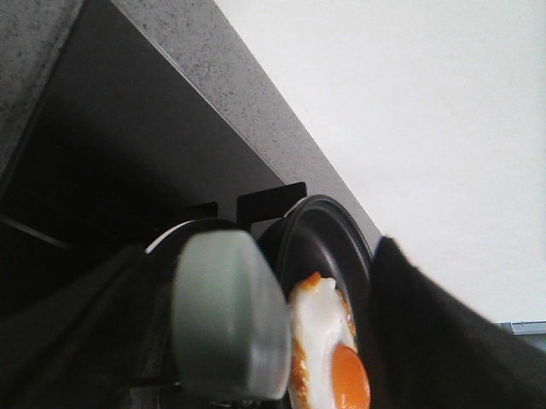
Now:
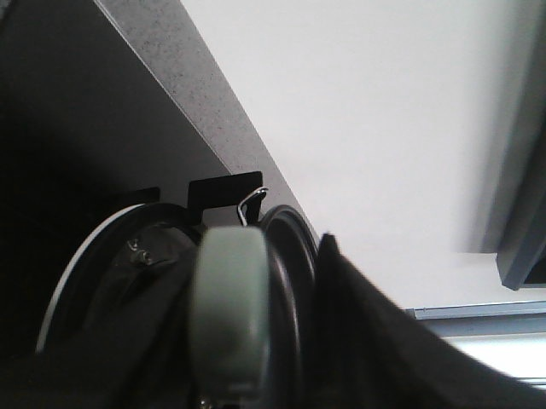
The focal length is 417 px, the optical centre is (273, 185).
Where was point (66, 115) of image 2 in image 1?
[119, 140]
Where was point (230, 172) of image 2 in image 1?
[286, 184]
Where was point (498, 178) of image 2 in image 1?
out of view
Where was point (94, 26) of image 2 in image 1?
[144, 56]
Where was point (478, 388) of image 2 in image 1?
on the gripper
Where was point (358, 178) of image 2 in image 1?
[427, 182]
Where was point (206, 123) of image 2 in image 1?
[259, 137]
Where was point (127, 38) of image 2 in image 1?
[177, 64]
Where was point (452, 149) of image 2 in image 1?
[532, 145]
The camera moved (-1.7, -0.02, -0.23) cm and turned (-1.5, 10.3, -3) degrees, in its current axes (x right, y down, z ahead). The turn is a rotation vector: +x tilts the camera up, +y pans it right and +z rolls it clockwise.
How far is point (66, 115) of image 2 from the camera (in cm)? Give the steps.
In image 1: (119, 140)
Lens distortion: small
Corrected for the turn = (119, 140) rotated by (1.5, -10.3, 3) degrees = (29, 114)
Disparity in x = 29 - 66 = -37 px
Pixels from centre = 29 - 273 = -244 px
Depth = (focal length × move right - pixels from centre × move ahead) / disparity = (417 × (-1.7) - (-244) × (-0.23)) / (-37) = (-708.9 - 56.12) / (-37) = -765.02 / (-37) = 20.7 cm
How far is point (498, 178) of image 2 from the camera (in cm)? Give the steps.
In image 1: out of view, so can't triangulate
Estimated depth ≈ 56.2 cm
